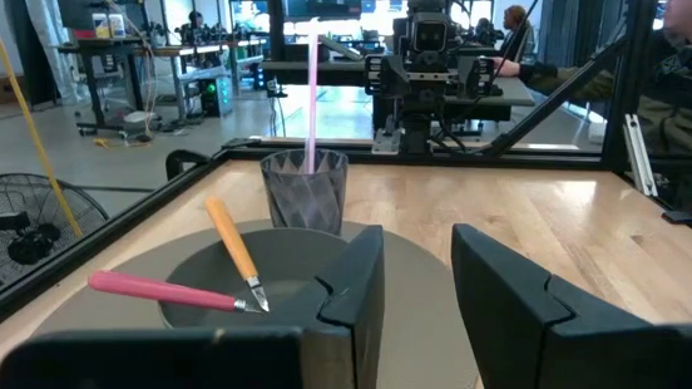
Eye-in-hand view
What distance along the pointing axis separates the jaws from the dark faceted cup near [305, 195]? Approx. 28.5 centimetres.
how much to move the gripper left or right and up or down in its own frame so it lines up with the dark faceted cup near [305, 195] 8.4 centimetres to the left and 11.1 centimetres down.
